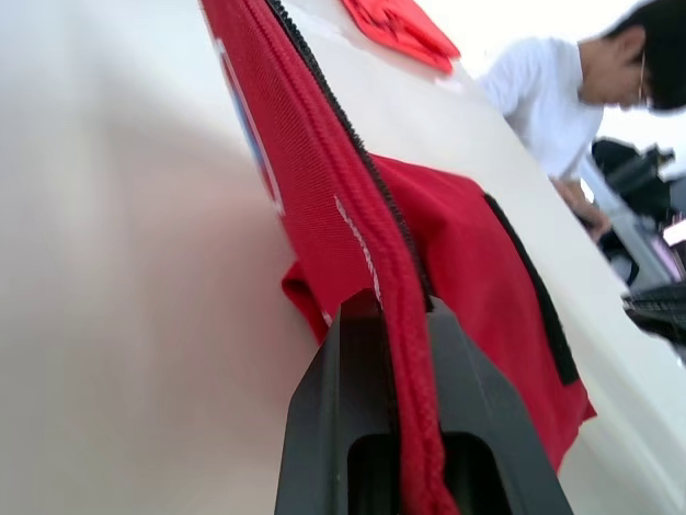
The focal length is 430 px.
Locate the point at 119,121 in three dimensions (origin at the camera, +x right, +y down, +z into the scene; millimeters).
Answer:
(-109, -66, 209)

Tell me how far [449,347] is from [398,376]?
1.0 centimetres

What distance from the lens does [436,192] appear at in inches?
8.80

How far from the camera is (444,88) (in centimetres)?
65.2

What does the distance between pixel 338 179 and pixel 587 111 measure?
115.8cm

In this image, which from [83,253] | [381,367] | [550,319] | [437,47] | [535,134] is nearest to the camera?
[381,367]

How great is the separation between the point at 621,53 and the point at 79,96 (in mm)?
1070

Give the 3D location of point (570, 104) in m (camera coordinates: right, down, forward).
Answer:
(0.525, -0.353, 0.982)

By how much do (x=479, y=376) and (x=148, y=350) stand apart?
0.129 metres

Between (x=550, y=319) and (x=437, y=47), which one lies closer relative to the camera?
(x=550, y=319)

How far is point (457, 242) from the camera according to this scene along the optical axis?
0.200 meters

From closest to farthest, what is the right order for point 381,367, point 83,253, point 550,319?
point 381,367 < point 83,253 < point 550,319

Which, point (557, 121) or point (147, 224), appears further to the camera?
point (557, 121)

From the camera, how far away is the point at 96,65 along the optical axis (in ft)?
0.721

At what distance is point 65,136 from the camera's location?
18.4 centimetres

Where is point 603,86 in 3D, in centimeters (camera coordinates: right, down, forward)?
(57.8, -38.1, 94.1)

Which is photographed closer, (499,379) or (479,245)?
(499,379)

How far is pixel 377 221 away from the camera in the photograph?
2.67 inches

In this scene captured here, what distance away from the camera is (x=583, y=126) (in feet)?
3.395

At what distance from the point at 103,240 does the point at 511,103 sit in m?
0.937

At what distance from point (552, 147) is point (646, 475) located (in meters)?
0.838

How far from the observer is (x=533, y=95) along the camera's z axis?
0.940 meters

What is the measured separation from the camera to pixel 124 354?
149 mm
